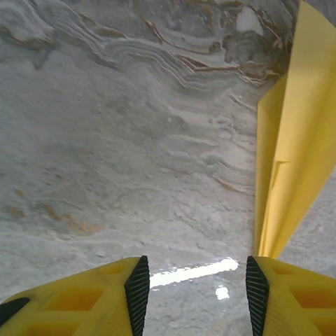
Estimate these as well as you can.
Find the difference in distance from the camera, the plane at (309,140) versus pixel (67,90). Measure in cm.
4.0 centimetres.
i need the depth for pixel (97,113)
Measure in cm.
15.4 centimetres.
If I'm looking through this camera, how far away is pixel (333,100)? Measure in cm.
19.1 centimetres.
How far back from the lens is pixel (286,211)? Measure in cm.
18.8 centimetres.
